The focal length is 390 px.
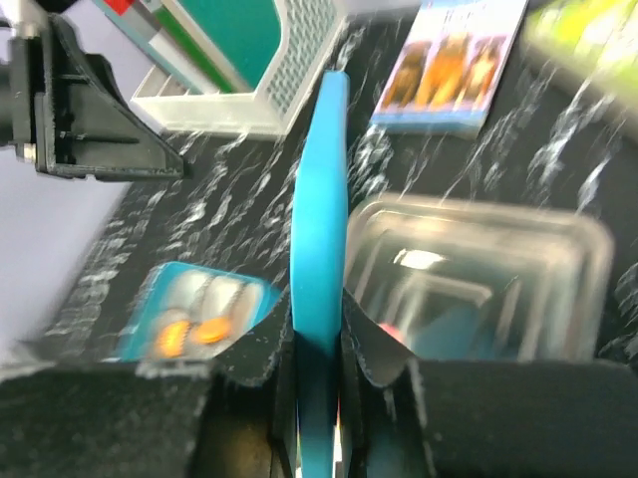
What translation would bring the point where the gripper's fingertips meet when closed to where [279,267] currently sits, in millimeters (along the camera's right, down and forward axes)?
(-54, 12, 353)

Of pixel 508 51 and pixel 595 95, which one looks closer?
pixel 595 95

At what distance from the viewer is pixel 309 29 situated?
0.605m

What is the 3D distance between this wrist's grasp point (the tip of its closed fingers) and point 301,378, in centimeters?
5.2

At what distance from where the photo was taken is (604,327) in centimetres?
31.6

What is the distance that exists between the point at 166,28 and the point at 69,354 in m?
0.519

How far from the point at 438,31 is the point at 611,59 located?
0.765ft

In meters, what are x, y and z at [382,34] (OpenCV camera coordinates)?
(0.093, -0.328, 0.607)

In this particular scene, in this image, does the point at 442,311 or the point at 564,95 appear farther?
the point at 564,95

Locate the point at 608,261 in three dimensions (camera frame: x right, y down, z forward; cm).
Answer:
(24.3, 1.5, 32.8)

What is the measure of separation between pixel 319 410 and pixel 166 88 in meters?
0.744

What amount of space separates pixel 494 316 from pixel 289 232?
0.890 ft

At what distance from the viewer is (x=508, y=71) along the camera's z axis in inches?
18.46

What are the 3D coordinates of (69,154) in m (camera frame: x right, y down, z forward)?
(-0.176, -0.061, 0.268)

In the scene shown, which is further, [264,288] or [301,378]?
[264,288]

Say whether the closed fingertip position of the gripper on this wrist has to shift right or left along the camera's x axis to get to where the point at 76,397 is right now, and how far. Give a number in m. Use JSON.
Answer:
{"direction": "left", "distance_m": 0.019}

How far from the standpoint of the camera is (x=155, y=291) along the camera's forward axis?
51.7 cm

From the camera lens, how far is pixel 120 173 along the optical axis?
27.7 centimetres

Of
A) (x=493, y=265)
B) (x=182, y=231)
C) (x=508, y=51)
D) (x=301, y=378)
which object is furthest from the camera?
(x=182, y=231)

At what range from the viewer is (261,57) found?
21.40 inches

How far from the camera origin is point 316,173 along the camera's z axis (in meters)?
0.096

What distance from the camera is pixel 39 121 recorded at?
252 mm

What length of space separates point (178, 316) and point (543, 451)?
0.535 metres

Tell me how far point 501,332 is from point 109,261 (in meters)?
0.638

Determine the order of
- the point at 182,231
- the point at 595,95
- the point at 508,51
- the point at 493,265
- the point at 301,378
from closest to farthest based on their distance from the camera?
1. the point at 301,378
2. the point at 493,265
3. the point at 595,95
4. the point at 508,51
5. the point at 182,231

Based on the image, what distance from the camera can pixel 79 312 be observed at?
665mm

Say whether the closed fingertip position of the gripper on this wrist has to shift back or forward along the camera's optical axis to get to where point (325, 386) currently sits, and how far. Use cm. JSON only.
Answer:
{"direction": "back", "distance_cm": 4.9}
